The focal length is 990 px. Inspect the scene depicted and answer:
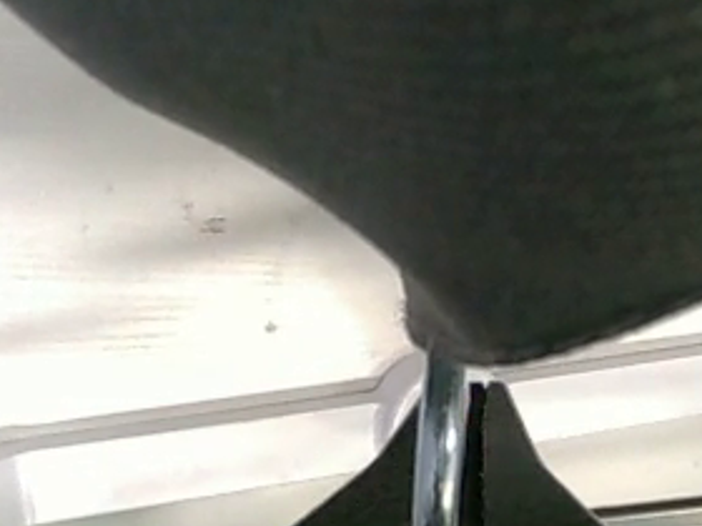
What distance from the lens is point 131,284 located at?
0.402 metres

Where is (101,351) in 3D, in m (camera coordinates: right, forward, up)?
(-0.096, 0.404, -0.035)

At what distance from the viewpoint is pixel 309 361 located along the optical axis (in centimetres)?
42.2

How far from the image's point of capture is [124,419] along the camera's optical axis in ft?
1.343

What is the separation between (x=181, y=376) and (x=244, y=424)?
1.25 inches

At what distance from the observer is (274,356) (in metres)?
0.419

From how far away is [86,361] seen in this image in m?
0.403

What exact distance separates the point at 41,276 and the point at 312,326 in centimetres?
10.5

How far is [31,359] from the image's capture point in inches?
15.71

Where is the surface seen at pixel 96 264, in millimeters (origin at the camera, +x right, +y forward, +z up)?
(-96, 398, -1)

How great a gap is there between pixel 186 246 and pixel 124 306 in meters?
0.033

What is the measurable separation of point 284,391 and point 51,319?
9.5 centimetres

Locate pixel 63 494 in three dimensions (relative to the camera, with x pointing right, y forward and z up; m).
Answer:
(-0.108, 0.394, -0.089)

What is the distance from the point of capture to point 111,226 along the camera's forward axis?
1.303 feet

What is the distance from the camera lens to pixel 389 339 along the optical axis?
428 millimetres

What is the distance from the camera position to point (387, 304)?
42.5 centimetres

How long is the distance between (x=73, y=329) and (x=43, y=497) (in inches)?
2.53

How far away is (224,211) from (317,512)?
1.036ft
